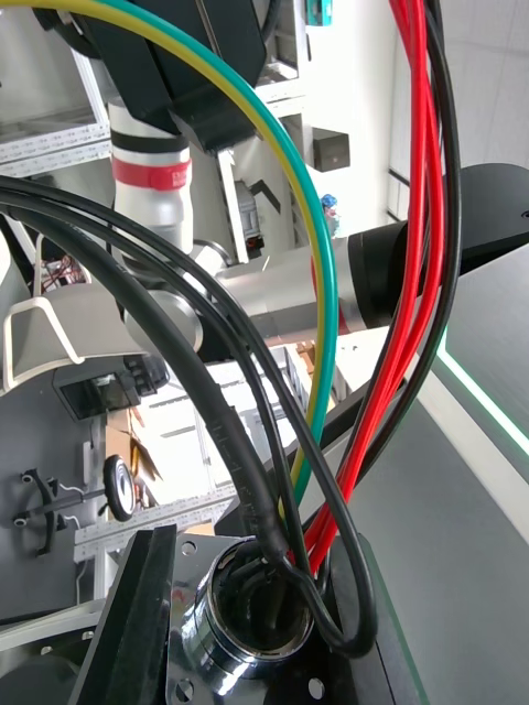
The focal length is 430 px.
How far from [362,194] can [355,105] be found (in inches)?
25.06

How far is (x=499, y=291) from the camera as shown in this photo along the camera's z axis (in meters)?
0.200

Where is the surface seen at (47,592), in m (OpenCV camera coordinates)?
(-0.852, 0.968, 1.712)

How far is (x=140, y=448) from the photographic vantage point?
110.01 inches

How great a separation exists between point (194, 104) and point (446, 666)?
0.230 meters

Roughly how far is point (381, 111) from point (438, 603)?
3.355 metres

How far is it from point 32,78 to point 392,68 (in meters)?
2.160

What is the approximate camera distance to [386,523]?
0.177m

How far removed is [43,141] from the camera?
6.923 ft

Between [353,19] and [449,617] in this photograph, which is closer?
[449,617]

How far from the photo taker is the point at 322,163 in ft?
8.195

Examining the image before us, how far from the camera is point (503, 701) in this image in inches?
4.96

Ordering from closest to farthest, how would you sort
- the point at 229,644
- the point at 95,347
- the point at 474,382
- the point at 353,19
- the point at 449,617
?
the point at 229,644 < the point at 449,617 < the point at 474,382 < the point at 95,347 < the point at 353,19

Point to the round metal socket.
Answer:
(248, 622)

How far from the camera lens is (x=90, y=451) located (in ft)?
8.567

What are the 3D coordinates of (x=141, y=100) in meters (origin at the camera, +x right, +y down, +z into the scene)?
(-0.049, -0.104, 0.177)

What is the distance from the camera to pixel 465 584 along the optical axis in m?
0.150
